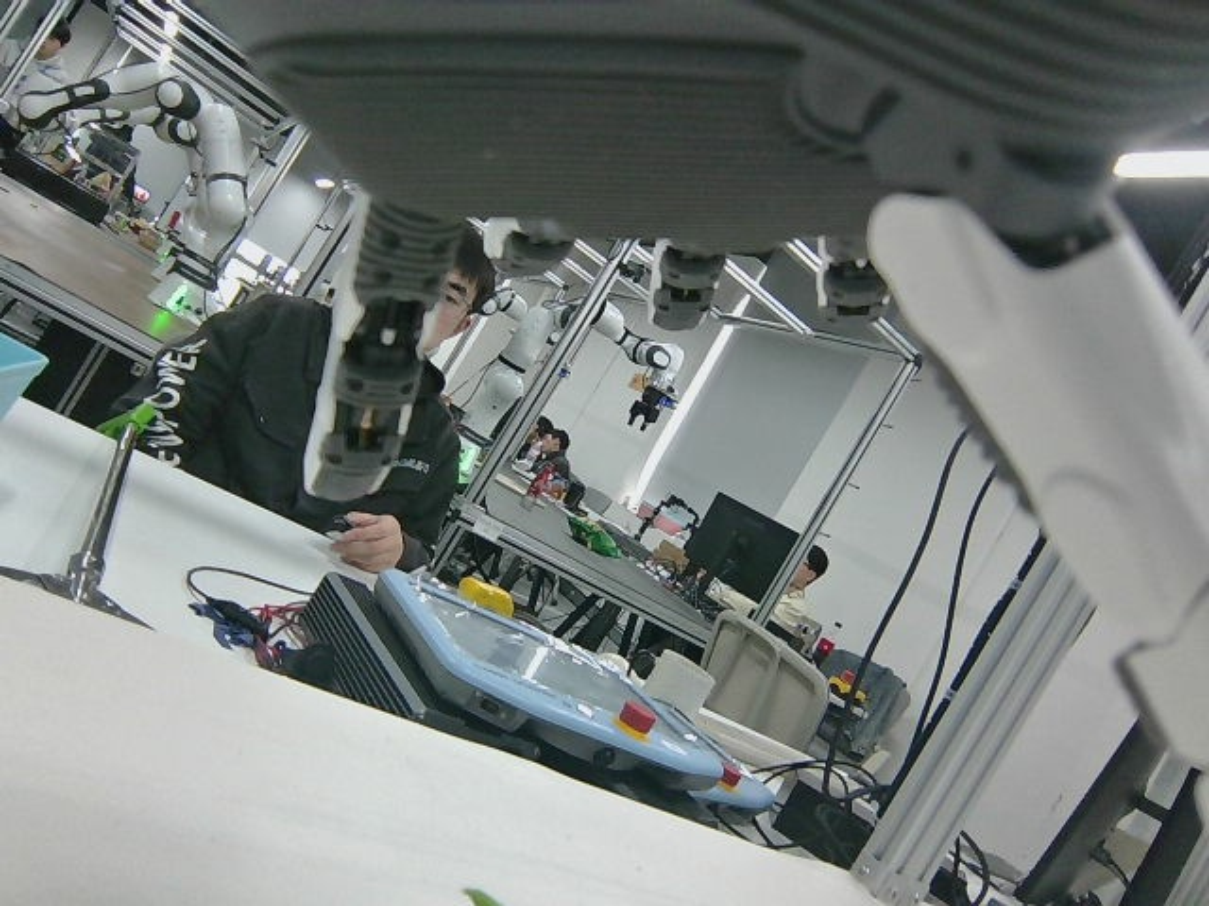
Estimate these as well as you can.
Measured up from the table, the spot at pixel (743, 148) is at 23.1 cm.
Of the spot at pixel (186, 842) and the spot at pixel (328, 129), the spot at pixel (328, 129) is higher.
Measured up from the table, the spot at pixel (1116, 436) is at 22.3 cm.
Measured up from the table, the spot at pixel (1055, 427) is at 22.2 cm.
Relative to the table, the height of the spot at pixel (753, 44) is 23.5 cm.
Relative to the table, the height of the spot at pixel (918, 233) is 23.1 cm.
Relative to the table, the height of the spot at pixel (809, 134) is 23.4 cm.
